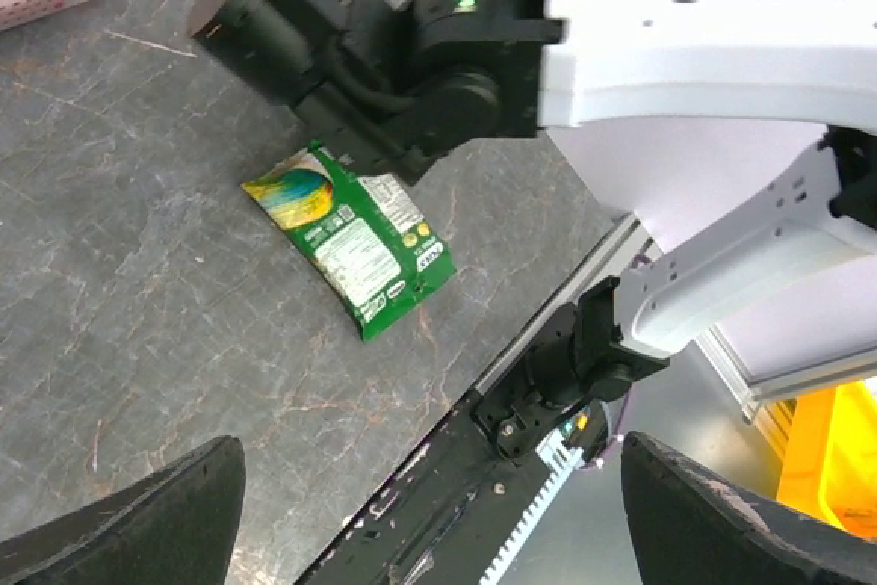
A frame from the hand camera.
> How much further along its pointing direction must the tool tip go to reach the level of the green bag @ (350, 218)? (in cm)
36.2 centimeters
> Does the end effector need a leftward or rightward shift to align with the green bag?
left
